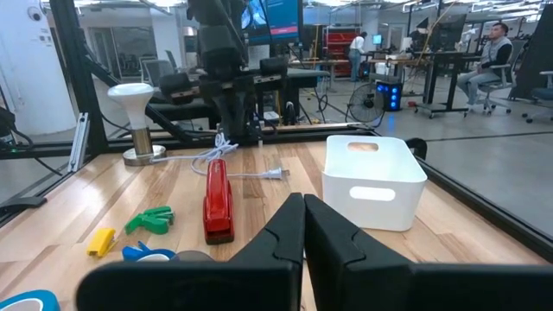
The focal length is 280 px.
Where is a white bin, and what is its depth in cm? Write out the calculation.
Position in the image: (373, 180)
Endpoints: (323, 177), (423, 187)
Apparent size = √((423 - 323)² + (187 - 177)²) = 100 px
Physical size ≈ 12.8 cm
Depth = focal length · physical size / apparent size = 280 · 12.8 / 100 = 35.8 cm
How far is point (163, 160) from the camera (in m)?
0.650
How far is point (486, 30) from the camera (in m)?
4.246
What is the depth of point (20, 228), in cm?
41.6
